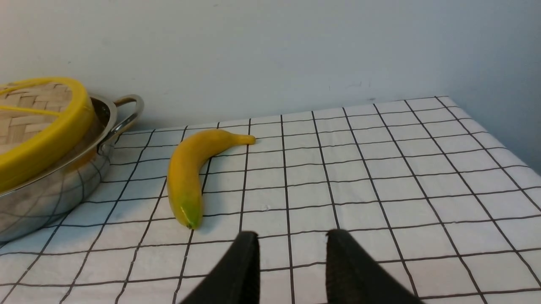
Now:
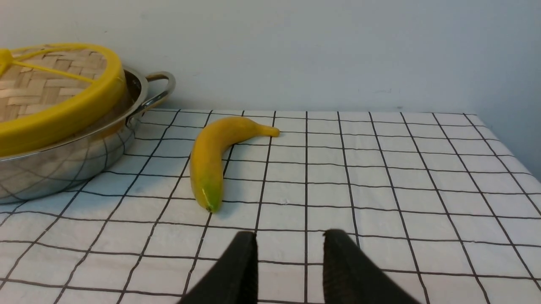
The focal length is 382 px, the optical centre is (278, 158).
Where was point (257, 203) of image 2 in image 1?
[238, 213]
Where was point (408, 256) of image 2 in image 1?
[391, 245]
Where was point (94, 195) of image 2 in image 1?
[74, 227]
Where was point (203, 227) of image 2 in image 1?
[185, 245]
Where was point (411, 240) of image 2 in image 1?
[393, 229]
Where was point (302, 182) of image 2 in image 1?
[282, 186]
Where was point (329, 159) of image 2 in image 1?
[307, 159]
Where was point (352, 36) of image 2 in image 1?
[314, 36]
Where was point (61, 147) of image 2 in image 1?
[32, 184]
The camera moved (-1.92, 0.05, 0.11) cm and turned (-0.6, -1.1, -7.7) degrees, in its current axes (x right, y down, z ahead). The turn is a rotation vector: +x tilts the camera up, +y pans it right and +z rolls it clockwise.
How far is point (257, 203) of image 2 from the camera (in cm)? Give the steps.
Same point in image 1: (238, 213)
Lens distortion: small
Corrected for the turn = (238, 213) rotated by (0.6, 1.1, 7.7) degrees = (239, 203)
Disparity in x = 239 - 257 = -18 px
Pixels from centre = 239 - 278 = -39 px
Depth = (focal length * move right - pixels from centre * move ahead) / disparity = (382 * (-1.92) - (-39) * 0.11) / (-18) = (-733.44 - (-4.29)) / (-18) = -729.15 / (-18) = 40.5 cm
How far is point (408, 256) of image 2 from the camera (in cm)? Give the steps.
Same point in image 1: (391, 245)
Lens distortion: small
Corrected for the turn = (391, 245) rotated by (0.6, 1.1, 7.7) degrees = (386, 256)
Disparity in x = 386 - 408 = -22 px
Pixels from centre = 386 - 278 = 108 px
Depth = (focal length * move right - pixels from centre * move ahead) / disparity = (382 * (-1.92) - 108 * 0.11) / (-22) = (-733.44 - 11.88) / (-22) = -745.32 / (-22) = 33.9 cm
